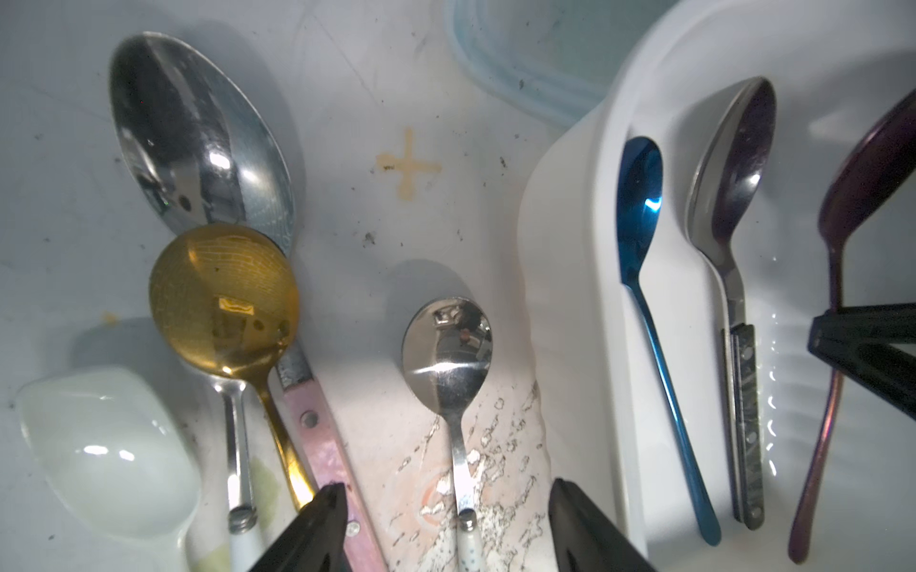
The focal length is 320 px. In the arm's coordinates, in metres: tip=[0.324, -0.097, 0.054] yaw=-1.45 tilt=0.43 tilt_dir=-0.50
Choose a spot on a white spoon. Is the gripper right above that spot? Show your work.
White spoon: at (109, 451)
Where the gripper would land: (424, 415)
Offset right in the picture ≈ -0.101 m
Offset up in the picture ≈ 0.007 m, ignoring height (the point only appears below the landing spot because of the viewpoint)
Picture right, in the arm's axes = (cos(yaw), sin(yaw)) = (cos(-1.45), sin(-1.45)) = (0.121, -0.993)
Picture up, in the arm's axes = (-sin(yaw), cos(yaw)) = (0.993, 0.121)
Move = offset right × picture right + offset up × picture up = -0.101 × (0.121, -0.993) + 0.007 × (0.993, 0.121) = (-0.005, 0.101) m
Target = tip + move = (0.324, -0.097) + (-0.005, 0.101) = (0.319, 0.004) m
Distance to move = √((-0.005)² + 0.101²) = 0.101 m
Lined up (within 0.02 m)? 0.101 ≥ 0.02, so no
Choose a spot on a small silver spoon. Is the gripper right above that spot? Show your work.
Small silver spoon: at (446, 350)
Where the gripper would land: (424, 415)
Offset right in the picture ≈ 0.004 m
Offset up in the picture ≈ 0.032 m
Picture right, in the arm's axes = (cos(yaw), sin(yaw)) = (cos(-1.45), sin(-1.45)) = (0.121, -0.993)
Picture up, in the arm's axes = (-sin(yaw), cos(yaw)) = (0.993, 0.121)
Move = offset right × picture right + offset up × picture up = 0.004 × (0.121, -0.993) + 0.032 × (0.993, 0.121) = (0.032, 0.000) m
Target = tip + move = (0.324, -0.097) + (0.032, 0.000) = (0.356, -0.097) m
Distance to move = √(0.032² + 0.000²) = 0.032 m
Lined up (within 0.02 m)? 0.032 ≥ 0.02, so no
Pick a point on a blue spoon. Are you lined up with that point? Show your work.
Blue spoon: at (640, 163)
Where the gripper would land: (424, 415)
Offset right in the picture ≈ 0.085 m
Offset up in the picture ≈ 0.095 m
Picture right, in the arm's axes = (cos(yaw), sin(yaw)) = (cos(-1.45), sin(-1.45)) = (0.121, -0.993)
Picture up, in the arm's axes = (-sin(yaw), cos(yaw)) = (0.993, 0.121)
Move = offset right × picture right + offset up × picture up = 0.085 × (0.121, -0.993) + 0.095 × (0.993, 0.121) = (0.105, -0.073) m
Target = tip + move = (0.324, -0.097) + (0.105, -0.073) = (0.429, -0.170) m
Distance to move = √(0.105² + (-0.073)²) = 0.128 m
Lined up (within 0.02 m)? 0.128 ≥ 0.02, so no
